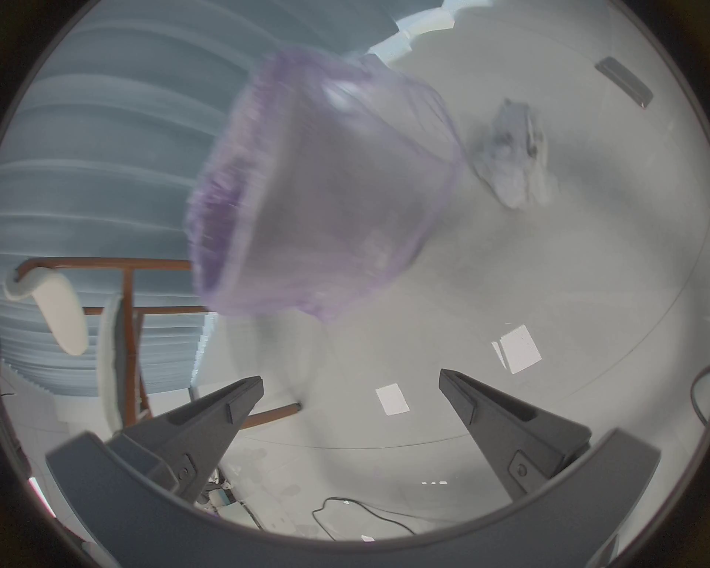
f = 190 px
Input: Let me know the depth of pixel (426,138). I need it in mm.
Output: 252mm
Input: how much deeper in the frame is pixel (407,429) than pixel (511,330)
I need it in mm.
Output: 72mm
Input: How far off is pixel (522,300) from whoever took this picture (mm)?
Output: 173mm
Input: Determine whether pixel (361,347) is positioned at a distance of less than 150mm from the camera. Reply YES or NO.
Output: NO
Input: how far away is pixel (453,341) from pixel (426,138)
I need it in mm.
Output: 309mm
